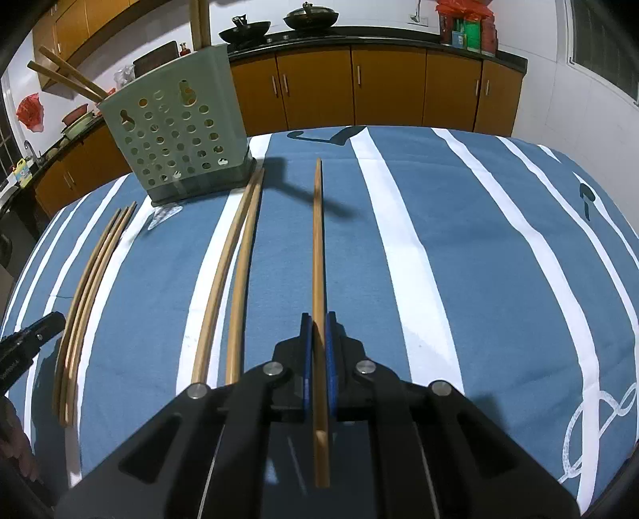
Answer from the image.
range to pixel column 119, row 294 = 6.3 inches
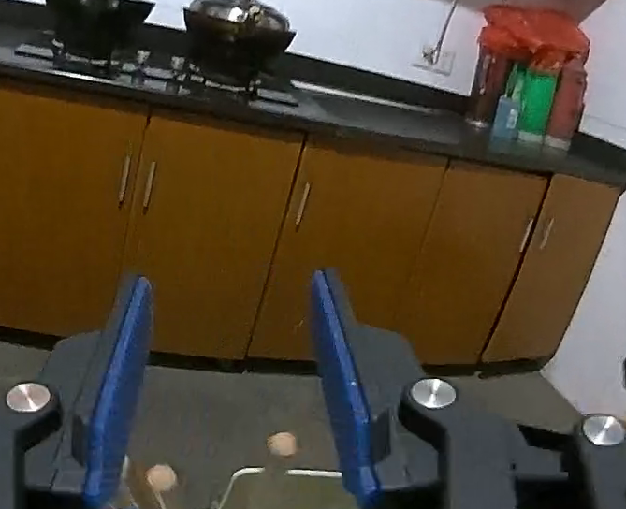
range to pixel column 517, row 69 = 76.3 inches
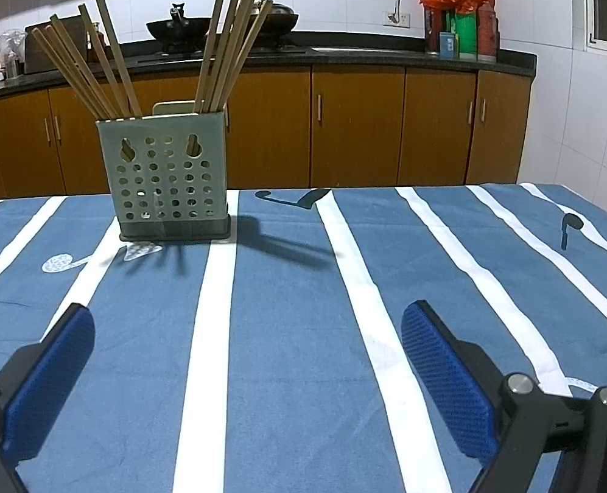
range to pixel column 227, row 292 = 13.1 inches
